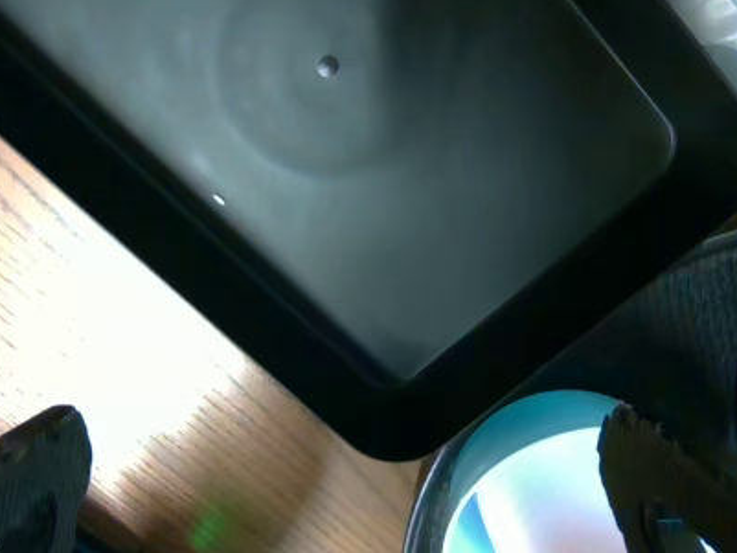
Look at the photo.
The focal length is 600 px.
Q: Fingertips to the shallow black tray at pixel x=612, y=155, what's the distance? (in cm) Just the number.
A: 19.3
